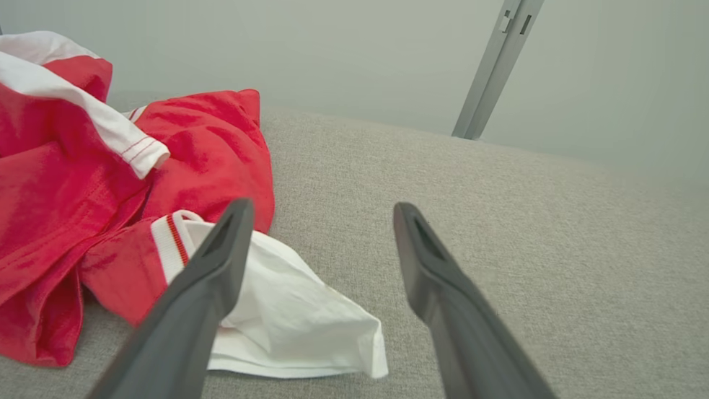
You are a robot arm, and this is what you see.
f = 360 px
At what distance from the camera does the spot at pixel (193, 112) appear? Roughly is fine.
Roughly 29 centimetres.
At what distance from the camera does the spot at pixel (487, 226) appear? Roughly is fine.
Roughly 30 centimetres.
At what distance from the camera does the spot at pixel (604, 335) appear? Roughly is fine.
Roughly 24 centimetres.
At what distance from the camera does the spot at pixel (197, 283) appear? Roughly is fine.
Roughly 7 centimetres.
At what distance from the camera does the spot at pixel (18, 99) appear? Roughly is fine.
Roughly 15 centimetres.
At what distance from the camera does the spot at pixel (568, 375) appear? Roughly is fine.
Roughly 21 centimetres.
